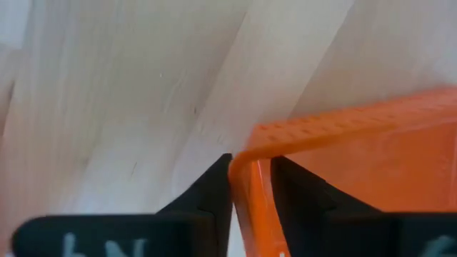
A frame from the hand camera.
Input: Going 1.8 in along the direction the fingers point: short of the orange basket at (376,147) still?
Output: No
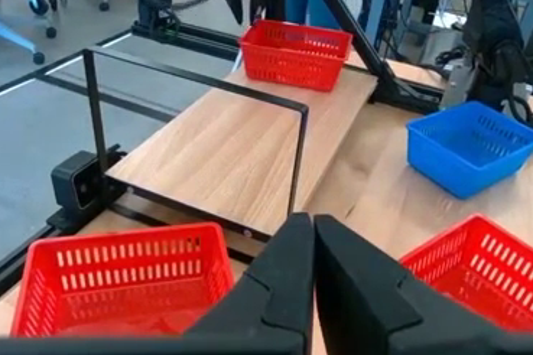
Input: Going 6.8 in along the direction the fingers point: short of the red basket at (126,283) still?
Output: Yes
